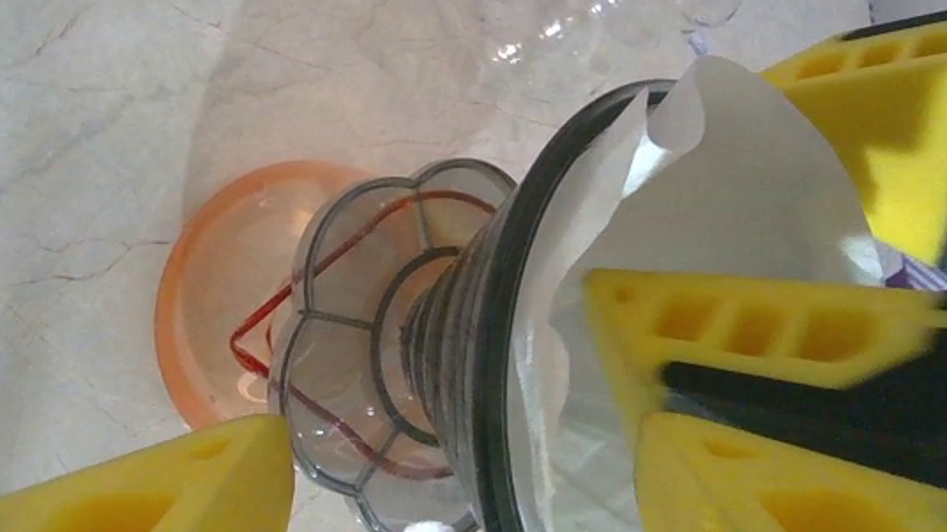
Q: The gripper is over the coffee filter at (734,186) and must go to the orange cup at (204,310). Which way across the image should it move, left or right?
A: Left.
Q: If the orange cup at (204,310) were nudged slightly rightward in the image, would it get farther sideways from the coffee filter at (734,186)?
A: No.
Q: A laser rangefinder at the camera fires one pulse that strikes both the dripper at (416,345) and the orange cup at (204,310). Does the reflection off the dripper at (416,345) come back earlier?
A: Yes.
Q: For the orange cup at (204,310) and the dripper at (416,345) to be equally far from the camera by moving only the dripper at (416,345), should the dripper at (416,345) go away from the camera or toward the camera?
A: Away from the camera.
